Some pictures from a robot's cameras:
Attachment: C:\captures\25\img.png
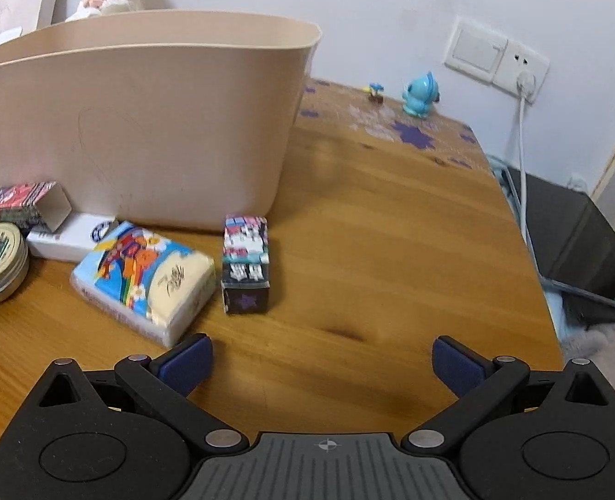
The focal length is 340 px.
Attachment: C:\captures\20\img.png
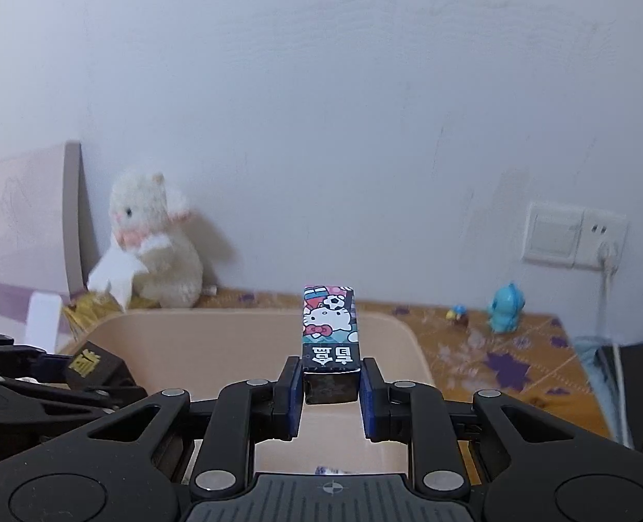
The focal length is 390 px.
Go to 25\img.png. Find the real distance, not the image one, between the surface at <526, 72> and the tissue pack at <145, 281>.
About 22.9 inches.

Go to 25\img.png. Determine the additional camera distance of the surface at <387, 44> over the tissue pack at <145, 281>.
About 12.2 inches.

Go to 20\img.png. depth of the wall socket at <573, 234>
I'd estimate 18.6 inches.

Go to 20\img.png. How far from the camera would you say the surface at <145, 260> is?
Estimated at 18.9 inches.

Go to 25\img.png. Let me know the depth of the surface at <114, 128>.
Close to 5.7 inches.

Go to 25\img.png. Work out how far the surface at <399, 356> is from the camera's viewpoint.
Its depth is about 6.6 inches.

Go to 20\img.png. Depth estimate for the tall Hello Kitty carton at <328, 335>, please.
The camera is 5.4 inches from the tall Hello Kitty carton at <328, 335>.

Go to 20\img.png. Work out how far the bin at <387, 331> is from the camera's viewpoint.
I'd say 12.6 inches.

